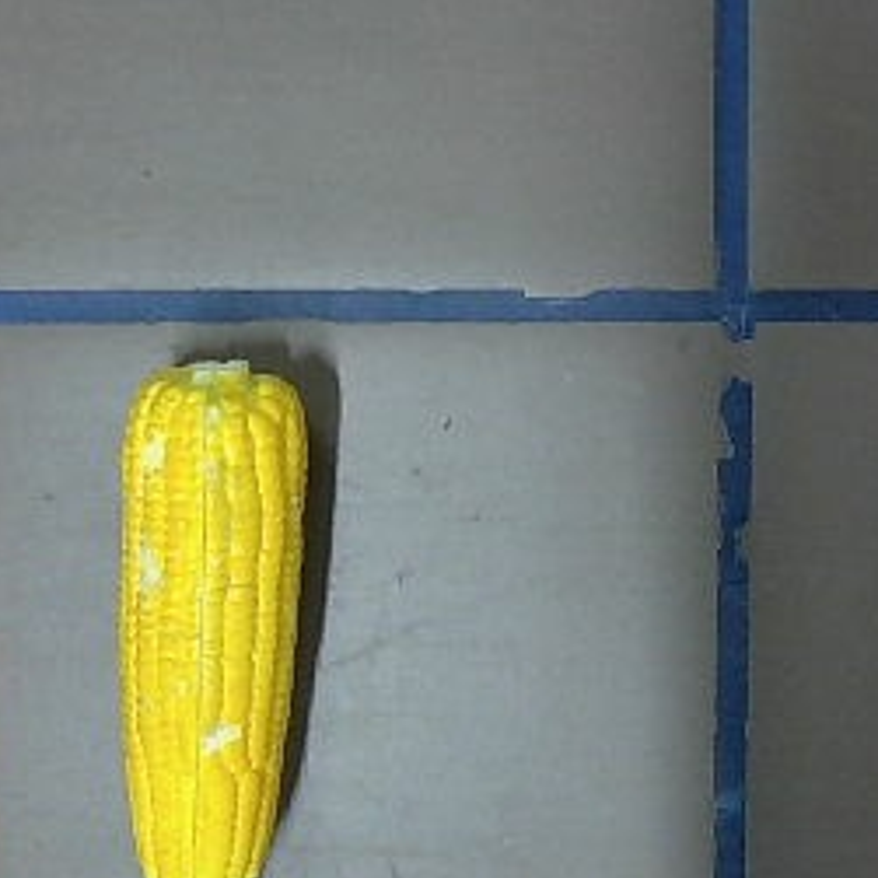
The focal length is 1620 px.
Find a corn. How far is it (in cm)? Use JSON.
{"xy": [218, 432], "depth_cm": 44.4}
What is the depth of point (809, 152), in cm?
47.4
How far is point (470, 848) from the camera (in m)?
0.508
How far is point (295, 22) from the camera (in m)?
0.470
